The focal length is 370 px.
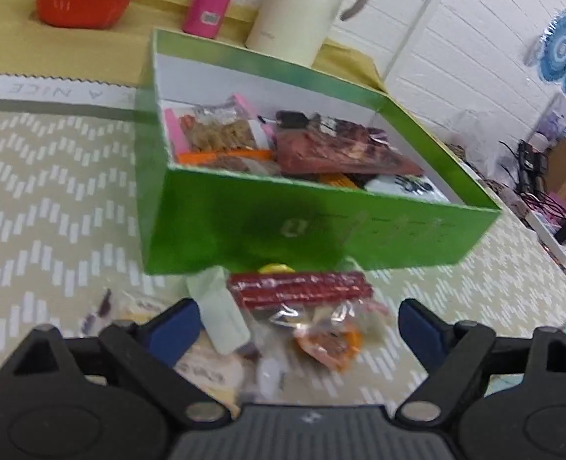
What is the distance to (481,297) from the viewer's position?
0.30 m

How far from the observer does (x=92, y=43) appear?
0.37m

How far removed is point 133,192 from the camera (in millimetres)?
225

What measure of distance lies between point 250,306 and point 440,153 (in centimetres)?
27.6

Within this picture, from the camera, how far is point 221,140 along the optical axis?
0.25m

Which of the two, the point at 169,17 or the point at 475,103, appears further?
the point at 475,103

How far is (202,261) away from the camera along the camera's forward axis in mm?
192

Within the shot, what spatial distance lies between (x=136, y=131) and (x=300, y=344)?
0.630 feet

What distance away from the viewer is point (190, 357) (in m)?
0.15

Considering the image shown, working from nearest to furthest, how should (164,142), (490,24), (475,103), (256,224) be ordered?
(164,142) < (256,224) < (490,24) < (475,103)

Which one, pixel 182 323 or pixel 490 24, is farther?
pixel 490 24

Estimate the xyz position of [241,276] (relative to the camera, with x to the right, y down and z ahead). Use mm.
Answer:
(-19, 22, 169)

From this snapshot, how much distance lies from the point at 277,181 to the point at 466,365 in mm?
117

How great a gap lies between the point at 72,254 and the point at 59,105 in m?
0.16

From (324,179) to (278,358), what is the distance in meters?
0.13

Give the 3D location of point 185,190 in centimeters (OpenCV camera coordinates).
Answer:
(-4.2, -1.7, 15.3)

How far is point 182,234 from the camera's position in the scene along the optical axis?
17.2 centimetres

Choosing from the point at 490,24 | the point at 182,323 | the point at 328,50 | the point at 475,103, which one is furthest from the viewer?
the point at 475,103

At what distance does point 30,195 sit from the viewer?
0.18 meters

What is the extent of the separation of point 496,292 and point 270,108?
0.30 metres

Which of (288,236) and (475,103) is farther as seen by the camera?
(475,103)

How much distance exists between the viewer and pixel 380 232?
0.749 ft

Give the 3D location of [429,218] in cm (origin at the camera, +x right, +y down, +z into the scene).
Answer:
(9.9, -0.7, 23.7)
